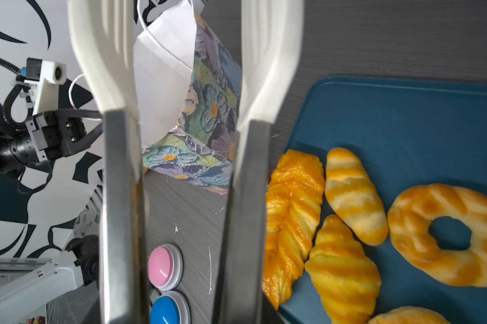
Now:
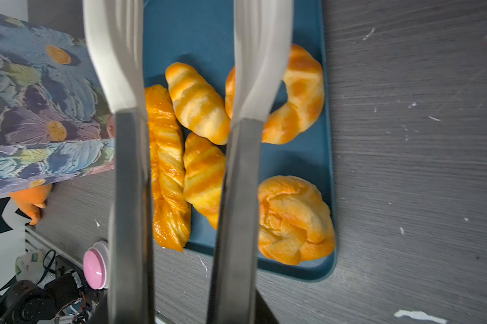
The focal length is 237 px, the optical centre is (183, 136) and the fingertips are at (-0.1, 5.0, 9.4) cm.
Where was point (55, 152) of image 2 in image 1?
[220, 166]
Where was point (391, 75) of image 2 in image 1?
out of view
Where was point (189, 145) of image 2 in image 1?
[330, 225]
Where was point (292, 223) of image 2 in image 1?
out of view
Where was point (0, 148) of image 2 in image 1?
[204, 147]
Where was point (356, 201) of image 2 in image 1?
out of view
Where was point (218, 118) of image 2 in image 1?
[378, 221]
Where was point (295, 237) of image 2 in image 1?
out of view
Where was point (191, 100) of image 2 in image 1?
[355, 190]
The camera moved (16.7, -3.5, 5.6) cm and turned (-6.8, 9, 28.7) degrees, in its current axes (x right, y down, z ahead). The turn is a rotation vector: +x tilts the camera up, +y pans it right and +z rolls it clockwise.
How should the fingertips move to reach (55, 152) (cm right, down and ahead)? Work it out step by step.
In image 1: (220, 166)
Lens distortion: small
Corrected for the turn = (220, 166) rotated by (6.8, -9, -28.7) degrees = (187, 127)
Disparity in x = 187 − 55 = 132 px
Pixels from centre = 187 − 183 = 4 px
Depth = (focal length × move right − pixels from centre × move ahead) ÷ disparity = (237 × 16.7 − 4 × 5.6) ÷ 132 = (3957.9 − 22.4) ÷ 132 = 3935.5 ÷ 132 = 29.8 cm
Right of the camera = (x − centre x) × depth ÷ focal length = (55 − 183) × 29.8 ÷ 237 = -16.1 cm
Down from the camera = (y − centre y) × depth ÷ focal length = (152 − 136) × 29.8 ÷ 237 = 2.0 cm
From the fingertips = (right, down, depth) − fingertips = (-16.1, 2.0, 29.8) − (-0.1, 5.0, 9.4) = (-16.0, -3.0, 20.4) cm
Between the fingers? no
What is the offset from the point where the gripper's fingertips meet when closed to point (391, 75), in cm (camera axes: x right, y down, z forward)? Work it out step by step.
In image 1: out of view, so can't triangulate
Depth by eye ≈ 21.6 cm
Right of the camera ≈ 19.2 cm
Down from the camera ≈ -5.2 cm
From the fingertips = (right, down, depth) − fingertips = (19.2, -5.2, 21.6) − (-0.1, 5.0, 9.4) = (19.3, -10.2, 12.2) cm
Between the fingers? no
